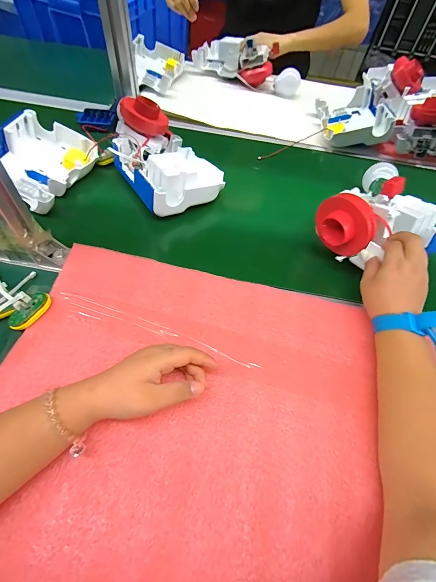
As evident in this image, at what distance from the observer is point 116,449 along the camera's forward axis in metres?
0.298

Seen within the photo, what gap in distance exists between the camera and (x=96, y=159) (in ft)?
1.799

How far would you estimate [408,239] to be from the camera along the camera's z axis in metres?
0.361

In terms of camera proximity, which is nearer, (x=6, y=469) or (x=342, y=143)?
(x=6, y=469)

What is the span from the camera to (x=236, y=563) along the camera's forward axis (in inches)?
10.08

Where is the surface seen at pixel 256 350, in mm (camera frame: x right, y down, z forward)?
(48, 74, 367)

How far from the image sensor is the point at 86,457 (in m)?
0.292

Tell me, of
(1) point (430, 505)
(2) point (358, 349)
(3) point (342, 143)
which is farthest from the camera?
(3) point (342, 143)

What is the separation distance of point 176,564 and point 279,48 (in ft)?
3.507

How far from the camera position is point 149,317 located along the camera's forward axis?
0.385 meters

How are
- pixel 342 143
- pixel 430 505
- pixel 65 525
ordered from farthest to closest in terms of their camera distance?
pixel 342 143 > pixel 65 525 > pixel 430 505

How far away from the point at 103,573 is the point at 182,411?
141 mm

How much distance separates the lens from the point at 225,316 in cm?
39.3

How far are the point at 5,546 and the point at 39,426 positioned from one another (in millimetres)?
104

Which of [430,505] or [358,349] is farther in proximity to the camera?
[358,349]

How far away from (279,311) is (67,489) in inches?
11.81

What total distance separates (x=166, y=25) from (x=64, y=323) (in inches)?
46.72

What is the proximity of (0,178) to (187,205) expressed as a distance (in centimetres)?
25.3

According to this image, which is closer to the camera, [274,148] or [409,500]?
[409,500]

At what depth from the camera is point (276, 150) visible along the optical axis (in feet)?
2.134

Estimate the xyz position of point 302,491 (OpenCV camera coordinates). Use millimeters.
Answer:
(83, 196, 289)

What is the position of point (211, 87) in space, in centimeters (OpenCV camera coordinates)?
(-1.8, -54.8, 79.5)

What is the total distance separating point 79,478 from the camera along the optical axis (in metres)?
0.282
